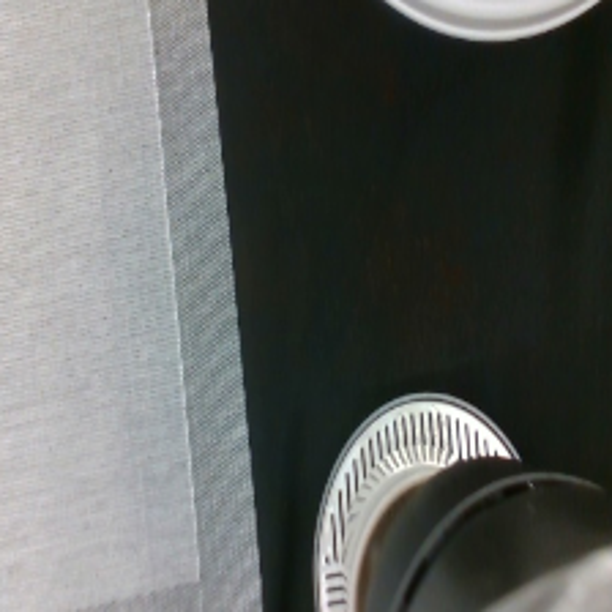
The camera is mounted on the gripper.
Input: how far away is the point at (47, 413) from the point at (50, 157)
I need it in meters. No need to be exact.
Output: 0.12
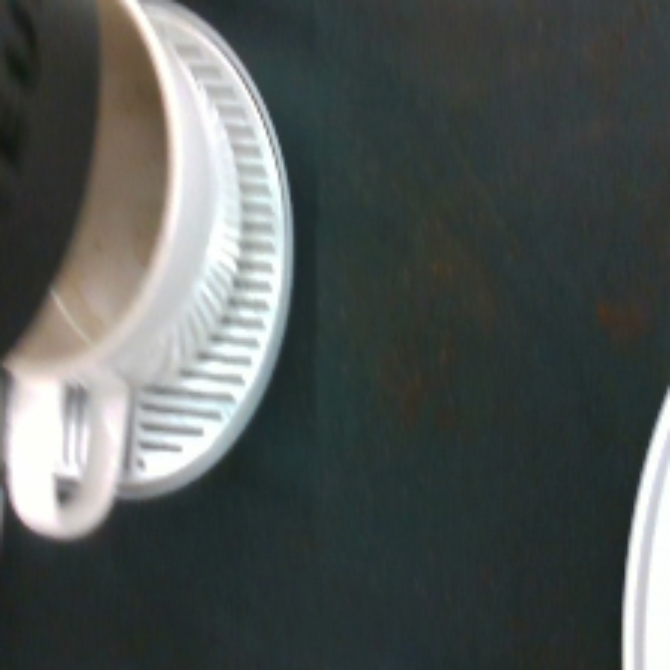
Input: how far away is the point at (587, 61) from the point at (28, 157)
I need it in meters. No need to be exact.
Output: 0.28
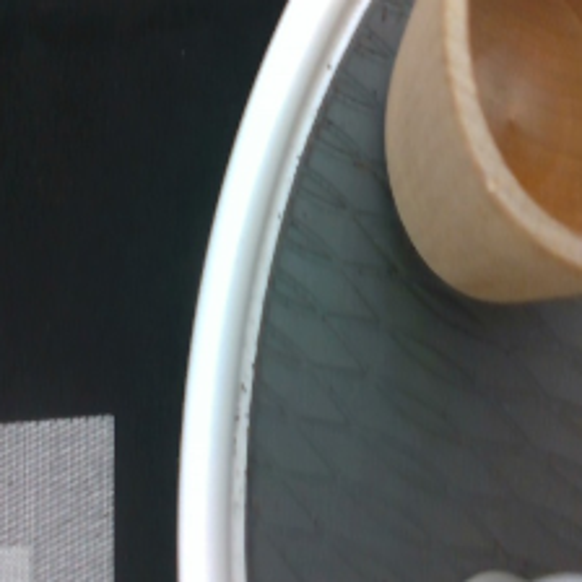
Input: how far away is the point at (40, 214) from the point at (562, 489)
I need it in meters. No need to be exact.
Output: 0.29
